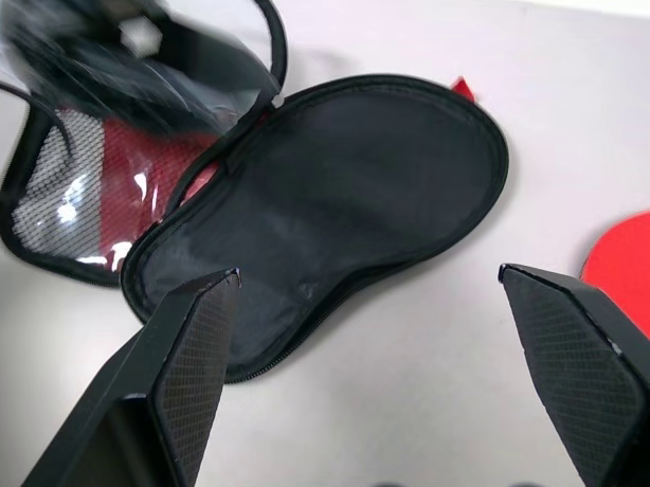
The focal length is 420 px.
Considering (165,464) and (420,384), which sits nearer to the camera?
(165,464)

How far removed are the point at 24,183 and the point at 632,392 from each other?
326mm

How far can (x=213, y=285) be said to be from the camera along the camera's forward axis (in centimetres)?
8.7

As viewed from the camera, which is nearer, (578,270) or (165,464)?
(165,464)

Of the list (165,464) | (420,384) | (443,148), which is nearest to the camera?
(165,464)

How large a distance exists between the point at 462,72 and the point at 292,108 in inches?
5.74

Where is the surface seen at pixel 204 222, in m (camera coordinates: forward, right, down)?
(0.261, -0.075, -0.013)

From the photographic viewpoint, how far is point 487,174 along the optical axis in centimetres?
26.2

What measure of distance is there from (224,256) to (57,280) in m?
0.12

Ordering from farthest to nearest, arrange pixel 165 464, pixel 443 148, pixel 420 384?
1. pixel 443 148
2. pixel 420 384
3. pixel 165 464

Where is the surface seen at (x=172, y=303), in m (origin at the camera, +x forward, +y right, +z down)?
(0.077, -0.028, 0.011)

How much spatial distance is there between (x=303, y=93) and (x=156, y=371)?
0.28 meters

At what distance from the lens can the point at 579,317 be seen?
73mm

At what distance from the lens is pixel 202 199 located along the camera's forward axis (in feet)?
0.87

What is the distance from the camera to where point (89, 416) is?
0.187 feet

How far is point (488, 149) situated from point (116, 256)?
0.24 meters

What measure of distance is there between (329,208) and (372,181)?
34 mm

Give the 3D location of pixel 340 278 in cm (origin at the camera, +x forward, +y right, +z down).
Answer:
(23.1, 0.8, 2.0)

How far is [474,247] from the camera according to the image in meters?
0.25

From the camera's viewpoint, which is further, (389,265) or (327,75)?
(327,75)

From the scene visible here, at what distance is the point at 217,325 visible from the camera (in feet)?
0.28

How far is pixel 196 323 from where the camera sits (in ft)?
0.24

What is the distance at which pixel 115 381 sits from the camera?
0.06 metres
